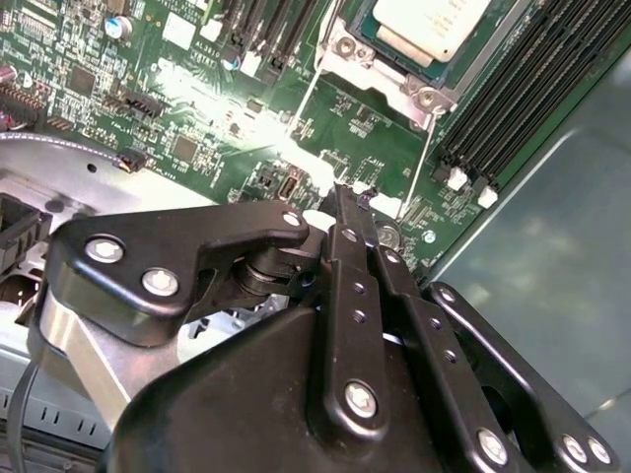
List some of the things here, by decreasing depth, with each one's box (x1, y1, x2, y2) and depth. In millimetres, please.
1. black memory slot: [489, 2, 631, 176], 202 mm
2. green motherboard: [0, 0, 631, 268], 198 mm
3. black memory slot: [444, 2, 572, 154], 195 mm
4. black memory slot: [465, 0, 609, 171], 182 mm
5. black memory slot: [278, 0, 317, 66], 182 mm
6. black memory slot: [263, 0, 292, 54], 178 mm

